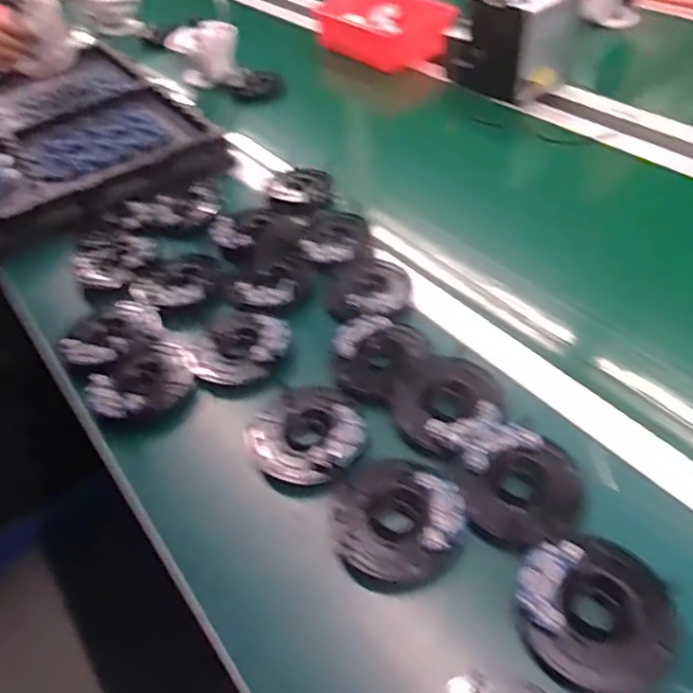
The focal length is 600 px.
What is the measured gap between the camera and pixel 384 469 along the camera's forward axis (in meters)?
0.50

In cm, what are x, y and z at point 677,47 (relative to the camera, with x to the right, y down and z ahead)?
(86.0, -77.7, 155.3)

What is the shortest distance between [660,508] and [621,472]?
39 millimetres

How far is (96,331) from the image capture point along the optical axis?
65.7cm

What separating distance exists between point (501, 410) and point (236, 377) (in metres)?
0.26

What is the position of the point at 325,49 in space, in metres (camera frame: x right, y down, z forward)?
(-0.045, -0.632, 1.271)

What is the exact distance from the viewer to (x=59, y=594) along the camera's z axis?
1.11 metres

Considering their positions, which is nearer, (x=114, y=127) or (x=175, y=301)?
(x=175, y=301)

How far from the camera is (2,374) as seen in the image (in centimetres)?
101.9

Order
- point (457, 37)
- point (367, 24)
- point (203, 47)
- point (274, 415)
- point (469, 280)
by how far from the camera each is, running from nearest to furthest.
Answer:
point (274, 415), point (469, 280), point (457, 37), point (203, 47), point (367, 24)

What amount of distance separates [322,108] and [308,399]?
1027 millimetres

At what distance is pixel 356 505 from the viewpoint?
19.05 inches

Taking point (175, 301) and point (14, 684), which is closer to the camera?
point (175, 301)

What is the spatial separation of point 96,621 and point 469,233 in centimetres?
95.6

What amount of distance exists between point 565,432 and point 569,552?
0.384 feet

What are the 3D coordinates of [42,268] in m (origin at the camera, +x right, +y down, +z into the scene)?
(-0.422, -0.108, 0.829)

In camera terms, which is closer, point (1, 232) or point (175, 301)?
point (175, 301)

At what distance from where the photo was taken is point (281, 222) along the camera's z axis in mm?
790

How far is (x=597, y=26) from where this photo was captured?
122.3 centimetres

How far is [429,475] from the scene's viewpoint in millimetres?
491

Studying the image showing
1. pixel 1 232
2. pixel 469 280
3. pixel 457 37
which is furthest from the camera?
pixel 457 37

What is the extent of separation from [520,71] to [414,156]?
0.23 m

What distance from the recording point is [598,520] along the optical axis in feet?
1.52
